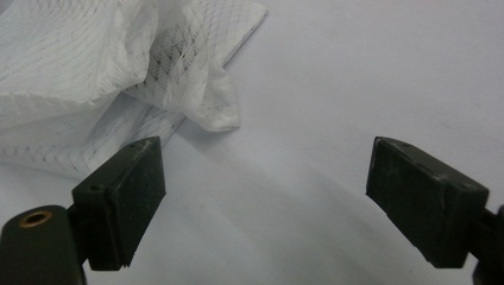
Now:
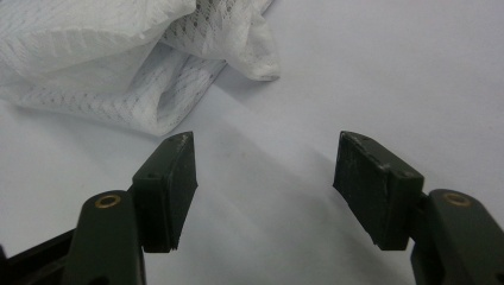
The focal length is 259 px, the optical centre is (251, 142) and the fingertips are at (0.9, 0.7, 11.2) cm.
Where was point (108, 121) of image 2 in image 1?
[64, 173]
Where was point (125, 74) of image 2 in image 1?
[83, 127]
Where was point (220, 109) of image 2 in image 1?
[181, 159]
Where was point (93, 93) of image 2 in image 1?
[48, 145]
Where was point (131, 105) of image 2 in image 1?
[87, 157]
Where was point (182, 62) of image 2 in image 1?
[144, 111]
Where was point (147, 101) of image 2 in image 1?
[105, 154]
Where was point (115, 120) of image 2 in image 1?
[71, 173]
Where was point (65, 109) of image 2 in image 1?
[18, 161]
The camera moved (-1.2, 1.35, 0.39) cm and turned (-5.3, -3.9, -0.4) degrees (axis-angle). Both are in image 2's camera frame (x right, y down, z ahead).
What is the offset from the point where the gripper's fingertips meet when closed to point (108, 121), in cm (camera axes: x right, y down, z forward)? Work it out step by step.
Match in image 1: (64, 173)
Lens distortion: small
Corrected for the turn = (64, 173) rotated by (5.3, 3.9, 0.4) degrees = (91, 147)
Disparity in y = 147 - 121 = 26 px
Pixels from centre = 147 - 142 = 5 px
Depth = (focal length · move down - pixels from centre · move ahead) / disparity = (259 · 1.35 - 5 · 0.39) / 26 = (349.65 - 1.95) / 26 = 347.7 / 26 = 13.4 cm
Right of the camera = (x - centre x) · depth / focal length = (108 - 251) · 13.4 / 259 = -7.4 cm
Down from the camera = (y - centre y) · depth / focal length = (121 - 142) · 13.4 / 259 = -1.1 cm
Offset = (right, down, depth) - fingertips = (-7.4, -1.1, 13.4) - (0.9, 0.7, 11.2) = (-8.3, -1.8, 2.2) cm
Between the fingers? no
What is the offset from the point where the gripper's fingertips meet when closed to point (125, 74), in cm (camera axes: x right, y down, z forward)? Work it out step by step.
Match in image 1: (83, 127)
Lens distortion: small
Corrected for the turn = (83, 127) rotated by (5.3, 3.9, 0.4) degrees = (106, 103)
Disparity in y = 103 - 74 = 29 px
Pixels from centre = 103 - 142 = -39 px
Depth = (focal length · move down - pixels from centre · move ahead) / disparity = (259 · 1.35 - (-39) · 0.39) / 29 = (349.65 - (-15.21)) / 29 = 364.86 / 29 = 12.6 cm
Right of the camera = (x - centre x) · depth / focal length = (125 - 251) · 12.6 / 259 = -6.1 cm
Down from the camera = (y - centre y) · depth / focal length = (74 - 142) · 12.6 / 259 = -3.3 cm
Offset = (right, down, depth) - fingertips = (-6.1, -3.3, 12.6) - (0.9, 0.7, 11.2) = (-7.0, -4.0, 1.4) cm
Between the fingers? no
